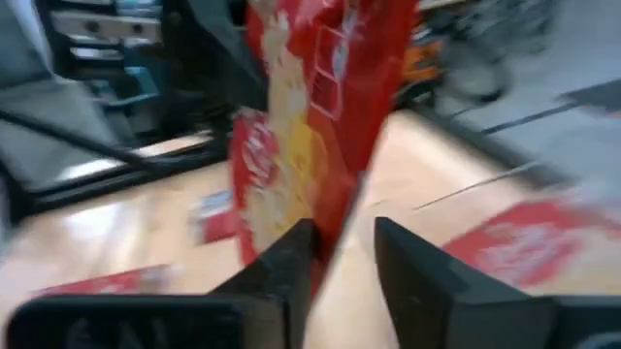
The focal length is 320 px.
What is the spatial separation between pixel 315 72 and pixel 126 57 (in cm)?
13.4

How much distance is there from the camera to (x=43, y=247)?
1.506ft

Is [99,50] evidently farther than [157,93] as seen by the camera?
No

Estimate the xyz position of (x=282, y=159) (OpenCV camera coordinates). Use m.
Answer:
(-0.012, -0.007, 0.135)

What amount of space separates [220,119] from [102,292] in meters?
0.32

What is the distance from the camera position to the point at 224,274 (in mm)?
353

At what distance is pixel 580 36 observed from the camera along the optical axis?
126.04 inches

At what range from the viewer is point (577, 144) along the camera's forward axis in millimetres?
1756

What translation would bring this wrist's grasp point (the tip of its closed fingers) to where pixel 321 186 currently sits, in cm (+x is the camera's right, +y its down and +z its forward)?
(-0.7, -1.5, 0.1)

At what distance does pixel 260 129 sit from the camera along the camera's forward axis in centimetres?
14.8

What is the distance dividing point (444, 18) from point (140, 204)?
336.8 cm

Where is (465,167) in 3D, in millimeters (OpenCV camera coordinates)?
(217, -13, 440)

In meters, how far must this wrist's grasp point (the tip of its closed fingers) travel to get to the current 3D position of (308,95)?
0.05

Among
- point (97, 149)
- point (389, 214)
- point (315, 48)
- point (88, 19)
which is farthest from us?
point (97, 149)

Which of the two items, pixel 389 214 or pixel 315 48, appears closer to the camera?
pixel 315 48

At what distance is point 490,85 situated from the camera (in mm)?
2628

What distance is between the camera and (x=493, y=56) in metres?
3.15

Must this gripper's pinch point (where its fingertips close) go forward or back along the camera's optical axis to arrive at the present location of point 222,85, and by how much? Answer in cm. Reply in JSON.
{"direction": "forward", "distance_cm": 5.0}

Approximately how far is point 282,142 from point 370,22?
61 millimetres

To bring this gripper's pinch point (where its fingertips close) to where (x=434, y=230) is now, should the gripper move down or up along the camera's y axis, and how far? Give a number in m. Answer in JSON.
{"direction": "down", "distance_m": 0.043}

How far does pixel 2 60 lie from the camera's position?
3993mm

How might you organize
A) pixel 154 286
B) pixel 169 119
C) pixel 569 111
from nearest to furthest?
pixel 154 286, pixel 569 111, pixel 169 119

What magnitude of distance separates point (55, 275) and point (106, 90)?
7.256 ft

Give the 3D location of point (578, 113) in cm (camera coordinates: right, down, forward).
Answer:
(171.3, -39.9, 198.8)

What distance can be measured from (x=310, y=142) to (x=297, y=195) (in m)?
0.02

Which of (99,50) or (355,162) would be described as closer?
(355,162)

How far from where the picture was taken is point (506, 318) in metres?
0.04
